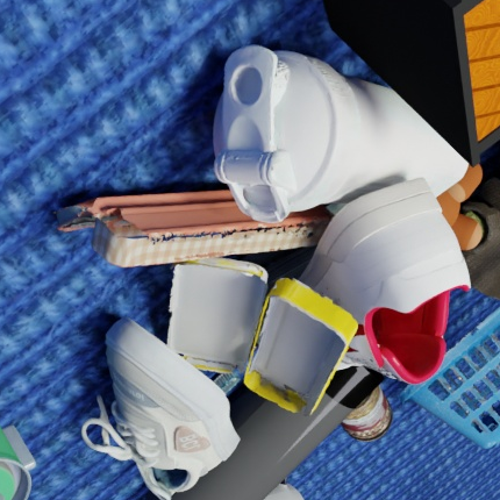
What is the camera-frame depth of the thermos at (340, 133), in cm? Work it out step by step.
Edges: (214, 164), (468, 164)
Physical size across the view ≈ 16.6 cm
Apparent size = 468 − 214 = 254 px
Focal length ≈ 1070 px
Distance from the camera = focal length × physical size / apparent size = 1070 × 16.6 / 254 = 69.9 cm
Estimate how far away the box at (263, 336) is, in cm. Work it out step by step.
Edges: (173, 277), (343, 360)
Physical size across the view ≈ 13.5 cm
Apparent size = √((343 − 173)² + (360 − 277)²) = 189 px
Distance from the camera = focal length × physical size / apparent size = 1070 × 13.5 / 189 = 76.4 cm
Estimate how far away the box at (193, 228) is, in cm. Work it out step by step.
Edges: (58, 230), (326, 212)
Physical size across the view ≈ 17.1 cm
Apparent size = √((326 − 58)² + (230 − 212)²) = 269 px
Distance from the camera = focal length × physical size / apparent size = 1070 × 17.1 / 269 = 68.0 cm
